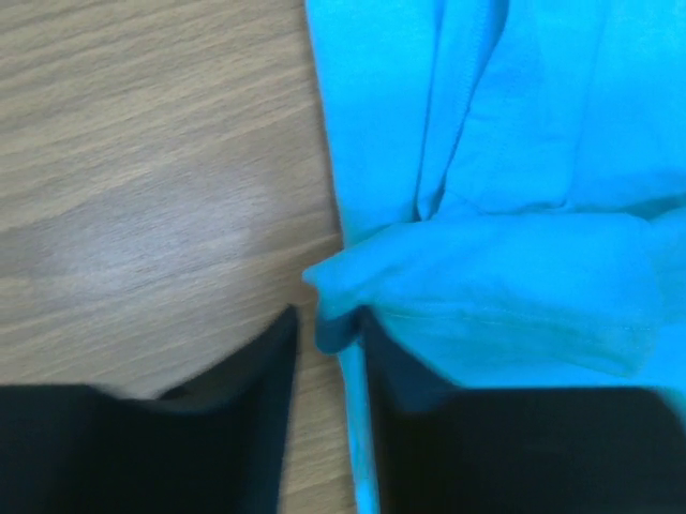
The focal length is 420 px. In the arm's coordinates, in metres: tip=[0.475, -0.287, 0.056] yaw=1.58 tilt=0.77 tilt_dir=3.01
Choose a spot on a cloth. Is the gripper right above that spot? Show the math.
Cloth: pixel (506, 134)
Going straight down, the gripper lands at: (327, 315)
Gap right in the image ~ 0.071 m
Gap up in the image ~ 0.066 m
Image right, in the arm's axes = (cos(yaw), sin(yaw)) = (cos(1.58), sin(1.58)) = (-0.009, 1.000)
Image up, in the arm's axes = (-sin(yaw), cos(yaw)) = (-1.000, -0.009)
Move = gap right * image right + gap up * image up = 0.071 * (-0.009, 1.000) + 0.066 * (-1.000, -0.009) = (-0.067, 0.070) m
Goal = tip + move = (0.475, -0.287) + (-0.067, 0.070) = (0.408, -0.217) m
Distance to move = sqrt((-0.067)**2 + 0.070**2) = 0.097 m
Lined up (within 0.02 m)? 0.097 >= 0.02, so no
